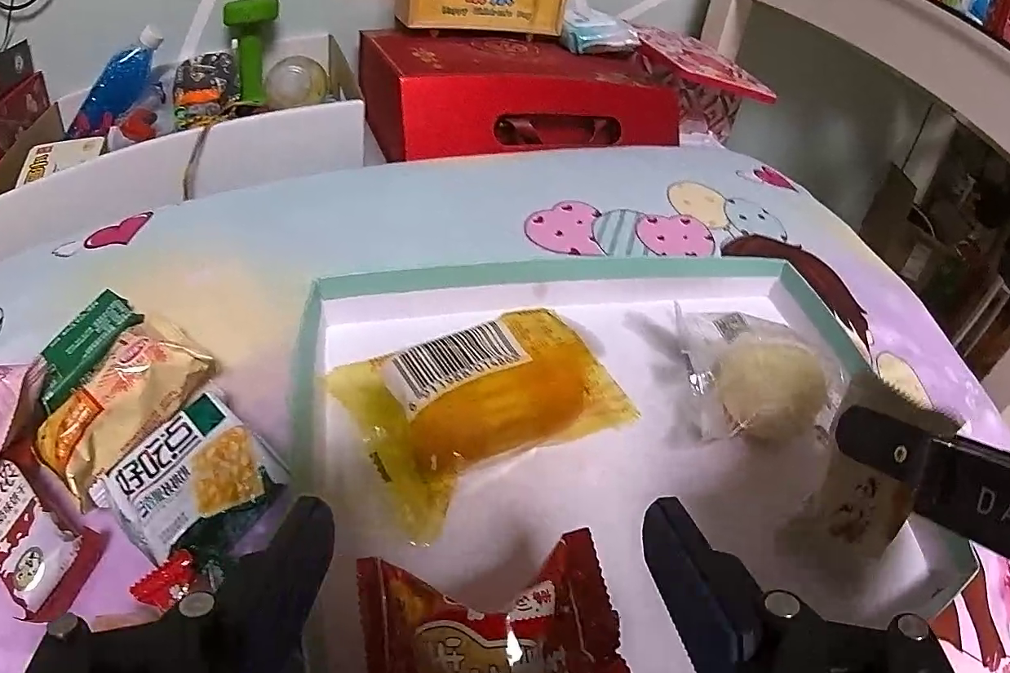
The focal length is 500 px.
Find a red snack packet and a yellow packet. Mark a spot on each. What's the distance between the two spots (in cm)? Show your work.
Red snack packet: at (538, 671), depth ≈ 11.7 cm
Yellow packet: at (516, 381), depth ≈ 17.6 cm
Difference across the image ≈ 7.7 cm
Depth difference = 17.6 - 11.7 = 5.9 cm
Straight-line distance = sqrt(difference across the image^2 + depth difference^2) = sqrt(7.7^2 + 5.9^2) = 9.7 cm
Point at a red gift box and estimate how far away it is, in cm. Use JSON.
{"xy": [444, 94], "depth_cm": 40.9}
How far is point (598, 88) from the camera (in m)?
0.460
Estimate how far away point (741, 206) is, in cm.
36.4
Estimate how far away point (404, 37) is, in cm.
50.3
